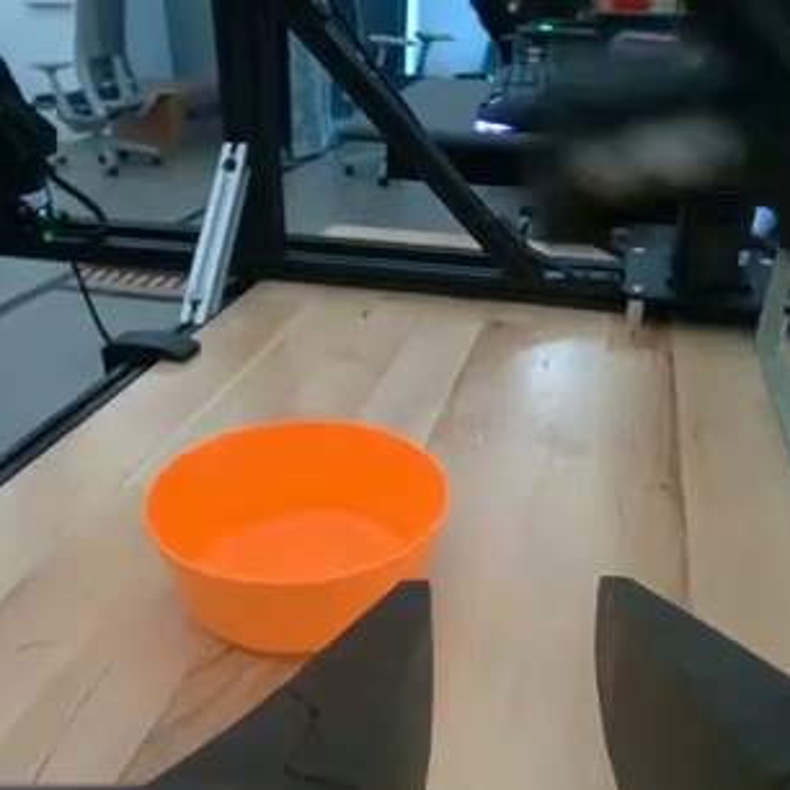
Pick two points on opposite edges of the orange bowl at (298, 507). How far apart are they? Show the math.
Real span ≈ 11.7 cm
Edges: (177, 587), (433, 459)
Apparent span = √((433 - 177)² + (587 - 459)²) = 286 px
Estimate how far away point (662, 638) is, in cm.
8.6
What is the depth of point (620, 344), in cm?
59.0
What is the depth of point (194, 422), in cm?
47.8
